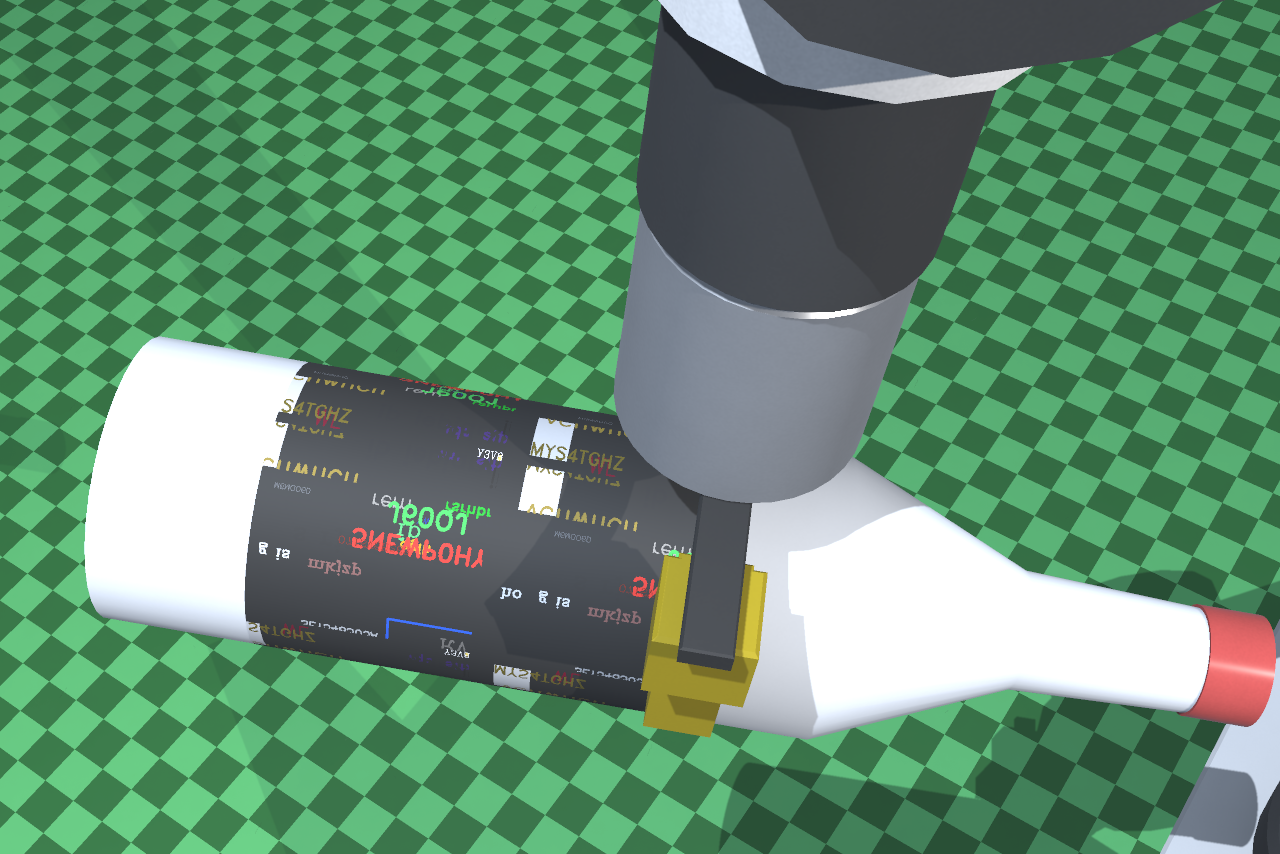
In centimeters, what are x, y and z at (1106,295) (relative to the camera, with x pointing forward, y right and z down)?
(207.0, 59.3, -16.7)

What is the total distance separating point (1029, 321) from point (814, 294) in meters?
1.813

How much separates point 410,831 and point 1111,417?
0.949 metres

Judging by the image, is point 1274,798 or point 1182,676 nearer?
point 1182,676

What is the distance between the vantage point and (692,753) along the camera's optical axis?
1714 millimetres

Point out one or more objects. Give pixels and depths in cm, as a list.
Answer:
- bottle (575,557): 39.6 cm

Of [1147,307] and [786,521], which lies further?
[1147,307]

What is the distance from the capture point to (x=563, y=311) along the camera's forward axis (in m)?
2.105

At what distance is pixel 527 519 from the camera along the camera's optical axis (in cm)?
39.7

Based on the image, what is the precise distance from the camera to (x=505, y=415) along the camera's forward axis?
0.415 meters

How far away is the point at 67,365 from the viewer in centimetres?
209.5

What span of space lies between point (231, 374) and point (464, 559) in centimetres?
7.8

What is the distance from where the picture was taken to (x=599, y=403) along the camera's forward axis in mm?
2009

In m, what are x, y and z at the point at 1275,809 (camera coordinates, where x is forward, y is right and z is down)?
(0.721, 0.281, 0.169)

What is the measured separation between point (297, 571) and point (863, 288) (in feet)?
0.556

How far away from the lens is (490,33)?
96.71 inches

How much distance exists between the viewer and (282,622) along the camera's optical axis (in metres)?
0.408

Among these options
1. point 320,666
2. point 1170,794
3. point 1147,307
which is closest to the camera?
point 1170,794
